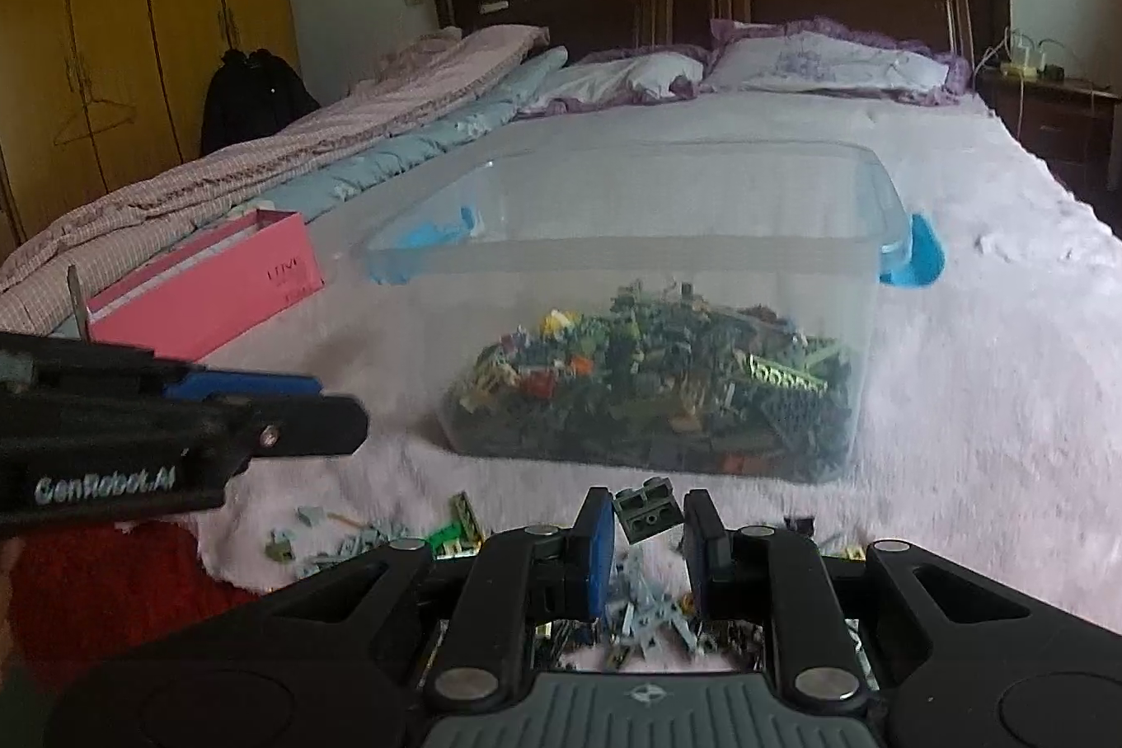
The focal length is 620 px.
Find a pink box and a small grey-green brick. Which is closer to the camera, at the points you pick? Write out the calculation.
Pink box: pixel (222, 287), depth: about 54.1 cm
Small grey-green brick: pixel (645, 510), depth: about 14.8 cm
Compare the depths: 14.8 < 54.1
Closer: small grey-green brick
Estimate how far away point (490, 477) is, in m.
0.35
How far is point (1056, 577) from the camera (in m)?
0.23
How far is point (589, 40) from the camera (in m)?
1.94
